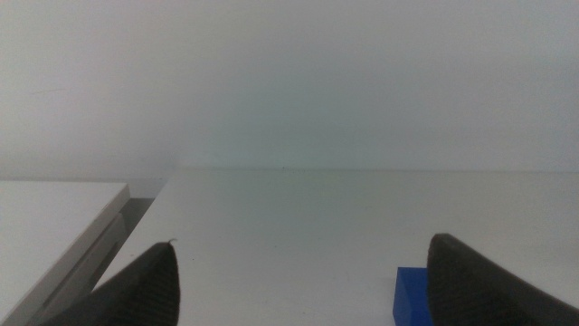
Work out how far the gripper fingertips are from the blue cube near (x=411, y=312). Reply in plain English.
Straight-line range from the fingertips to the blue cube near (x=411, y=312): 0.230 meters.

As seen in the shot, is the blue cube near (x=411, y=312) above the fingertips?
No.

